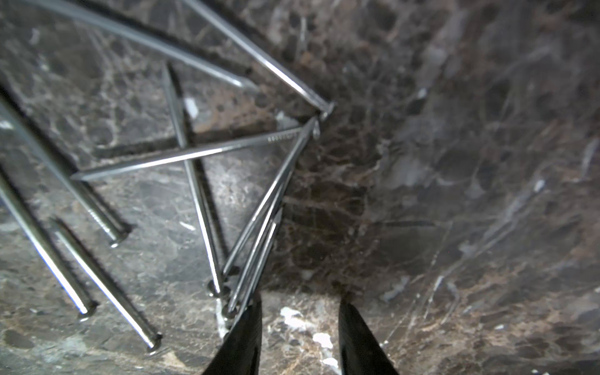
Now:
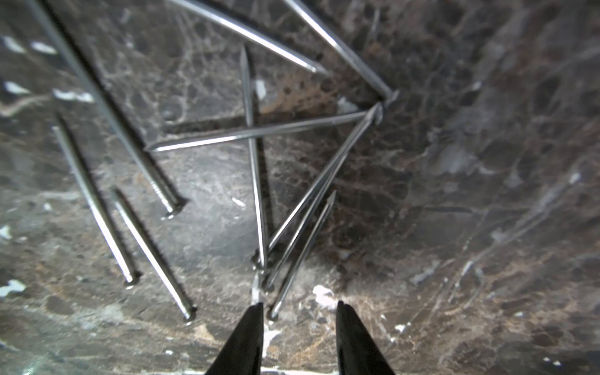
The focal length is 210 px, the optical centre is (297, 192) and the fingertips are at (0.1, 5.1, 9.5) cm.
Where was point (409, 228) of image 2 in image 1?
[371, 245]
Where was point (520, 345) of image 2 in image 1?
[505, 358]
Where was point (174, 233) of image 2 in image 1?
[125, 261]
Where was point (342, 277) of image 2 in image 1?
[308, 297]
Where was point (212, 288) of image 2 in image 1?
[175, 315]
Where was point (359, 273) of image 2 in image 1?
[326, 293]
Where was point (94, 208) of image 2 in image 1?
[34, 239]
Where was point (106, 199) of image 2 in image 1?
[47, 229]
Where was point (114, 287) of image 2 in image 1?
[72, 318]
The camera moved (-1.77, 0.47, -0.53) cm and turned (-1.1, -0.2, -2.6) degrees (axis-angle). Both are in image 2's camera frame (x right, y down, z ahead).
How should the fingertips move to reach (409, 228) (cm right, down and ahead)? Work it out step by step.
Same point in image 1: (371, 245)
Lens distortion: small
With the camera's turn undone = (371, 245) rotated by (1.1, 0.2, 2.6) degrees = (369, 244)
Parallax in x = 369 - 409 = -40 px
Pixels from centre = 369 - 297 = 72 px
Depth = (focal length * move right - pixels from centre * move ahead) / parallax = (210 * (-1.77) - 72 * (-0.53)) / (-40) = (-371.7 - (-38.16)) / (-40) = -333.54 / (-40) = 8.3 cm
Right of the camera = (x - centre x) * depth / focal length = (409 - 297) * 8.3 / 210 = 4.4 cm
Down from the camera = (y - centre y) * depth / focal length = (228 - 192) * 8.3 / 210 = 1.4 cm
From the fingertips = (right, down, depth) - fingertips = (4.4, 1.4, 8.3) - (0.1, 5.1, 9.5) = (4.3, -3.7, -1.2) cm
Would closing now pinch that exact spot? no
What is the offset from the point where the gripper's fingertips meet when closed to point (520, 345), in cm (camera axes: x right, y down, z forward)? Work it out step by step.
Same point in image 1: (505, 358)
Lens distortion: small
With the camera's turn undone = (505, 358) rotated by (1.1, 0.2, 2.6) degrees = (496, 361)
Parallax in x = 496 - 520 = -24 px
Pixels from centre = 496 - 297 = 199 px
Depth = (focal length * move right - pixels from centre * move ahead) / parallax = (210 * (-1.77) - 199 * (-0.53)) / (-24) = (-371.7 - (-105.47)) / (-24) = -266.23 / (-24) = 11.1 cm
Right of the camera: about 11.9 cm
Down from the camera: about 7.5 cm
From the fingertips = (right, down, depth) - fingertips = (11.9, 7.5, 11.1) - (0.1, 5.1, 9.5) = (11.8, 2.4, 1.6) cm
Would closing now pinch that exact spot? no
